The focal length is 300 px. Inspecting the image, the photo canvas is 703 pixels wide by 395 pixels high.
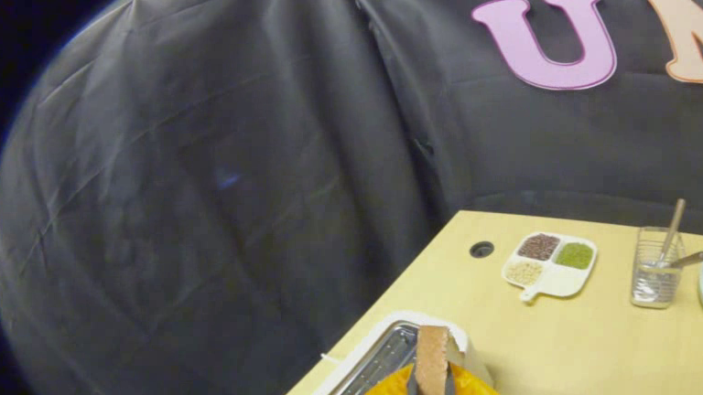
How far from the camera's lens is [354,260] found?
82.4cm

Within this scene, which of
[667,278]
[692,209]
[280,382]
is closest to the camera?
[667,278]

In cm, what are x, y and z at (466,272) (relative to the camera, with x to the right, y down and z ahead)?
(22.7, 17.2, 55.0)

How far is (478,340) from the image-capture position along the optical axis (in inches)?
15.17

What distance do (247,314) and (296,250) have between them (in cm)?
22.7

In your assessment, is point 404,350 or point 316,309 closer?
point 404,350

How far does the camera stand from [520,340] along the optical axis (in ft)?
1.129

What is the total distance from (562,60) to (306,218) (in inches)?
30.12

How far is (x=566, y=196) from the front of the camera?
0.657m

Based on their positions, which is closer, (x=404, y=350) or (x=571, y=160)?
(x=404, y=350)

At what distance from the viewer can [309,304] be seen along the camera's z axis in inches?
29.65

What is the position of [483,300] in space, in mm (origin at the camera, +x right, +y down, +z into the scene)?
(228, 205, 458)

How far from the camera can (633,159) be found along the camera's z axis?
18.22 inches

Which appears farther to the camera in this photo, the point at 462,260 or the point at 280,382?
the point at 280,382

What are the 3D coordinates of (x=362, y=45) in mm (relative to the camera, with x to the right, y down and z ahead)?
(-8, -543, 822)

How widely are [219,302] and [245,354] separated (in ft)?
0.563

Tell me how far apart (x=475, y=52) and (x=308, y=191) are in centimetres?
60.0

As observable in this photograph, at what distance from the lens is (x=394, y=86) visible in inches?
35.03

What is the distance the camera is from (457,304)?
1.577 ft

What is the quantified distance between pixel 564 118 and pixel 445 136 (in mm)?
352

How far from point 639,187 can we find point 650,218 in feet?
0.346

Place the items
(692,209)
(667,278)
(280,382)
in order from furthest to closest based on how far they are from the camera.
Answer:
1. (280,382)
2. (692,209)
3. (667,278)

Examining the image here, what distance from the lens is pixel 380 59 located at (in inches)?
33.91
